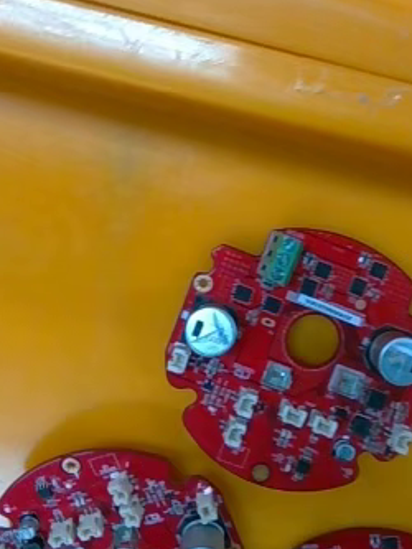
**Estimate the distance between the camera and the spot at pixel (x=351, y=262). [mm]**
218 mm

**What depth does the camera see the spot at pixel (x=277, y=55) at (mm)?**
147 mm

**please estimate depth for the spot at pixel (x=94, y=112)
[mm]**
217 mm

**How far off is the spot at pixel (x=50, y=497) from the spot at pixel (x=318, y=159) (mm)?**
151 mm

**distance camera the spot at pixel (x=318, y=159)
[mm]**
214 mm

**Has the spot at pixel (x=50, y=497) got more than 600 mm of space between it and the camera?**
no

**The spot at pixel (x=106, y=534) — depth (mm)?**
241 mm

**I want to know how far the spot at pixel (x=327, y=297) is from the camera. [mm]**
219 mm

